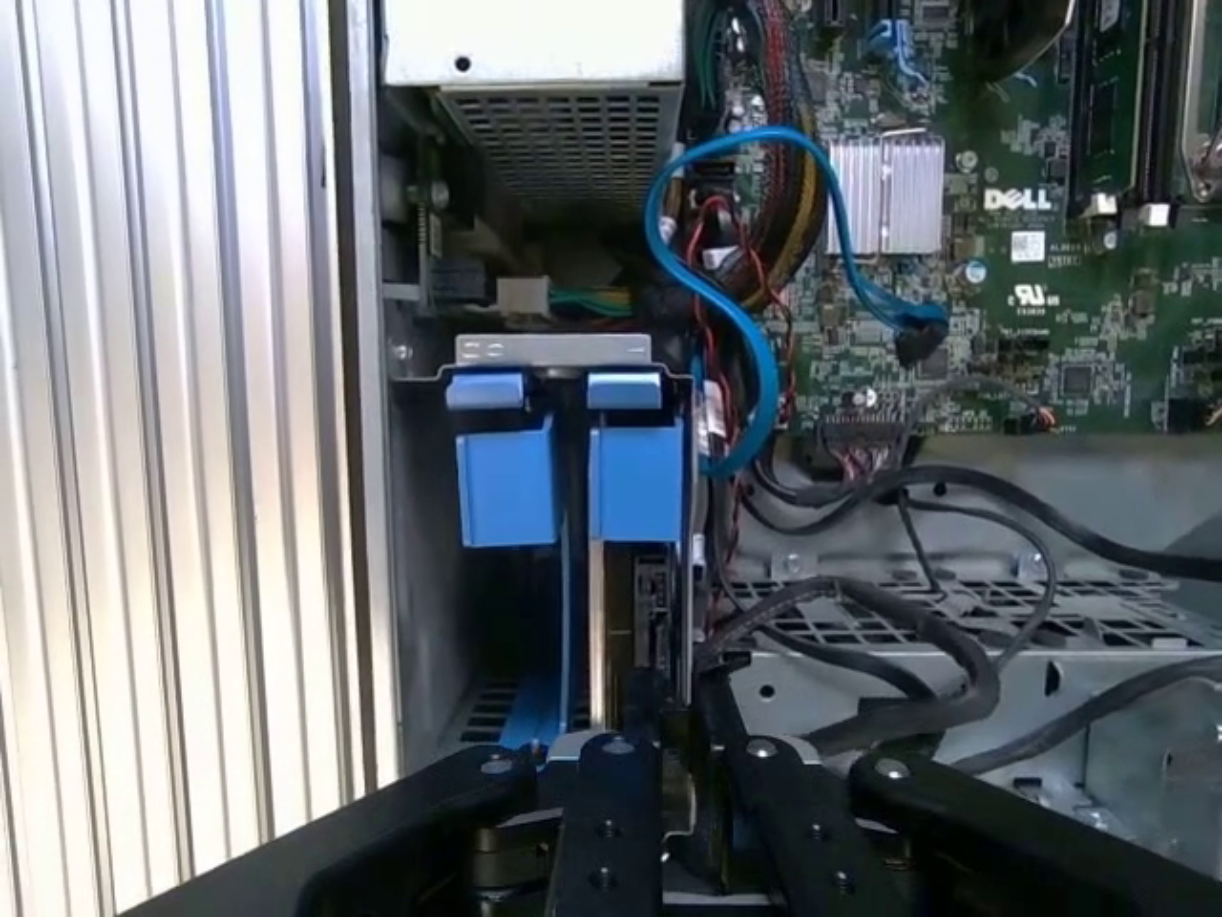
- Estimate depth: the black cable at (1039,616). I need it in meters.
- 0.248 m
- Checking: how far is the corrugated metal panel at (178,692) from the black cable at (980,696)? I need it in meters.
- 0.331 m
